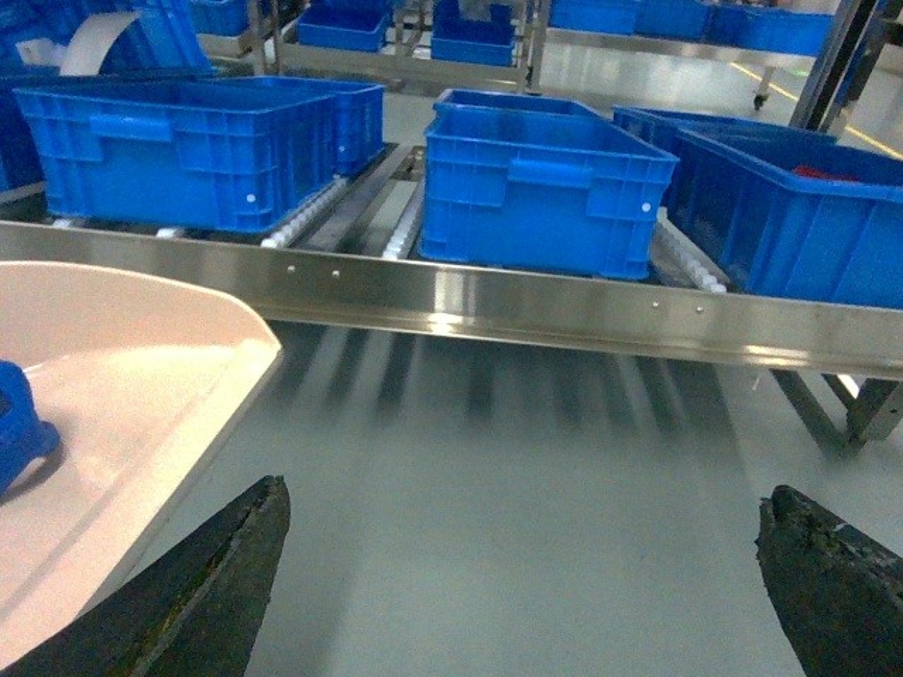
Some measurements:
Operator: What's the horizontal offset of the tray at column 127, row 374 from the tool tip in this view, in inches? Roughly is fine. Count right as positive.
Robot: -7
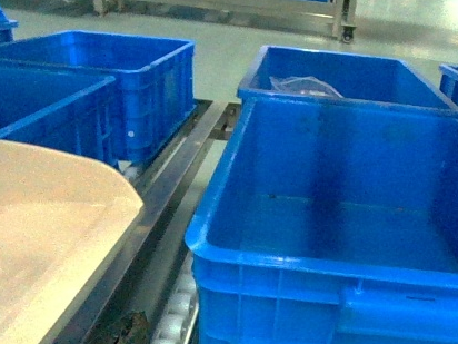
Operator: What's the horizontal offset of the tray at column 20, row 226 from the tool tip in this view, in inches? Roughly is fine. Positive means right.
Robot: -7
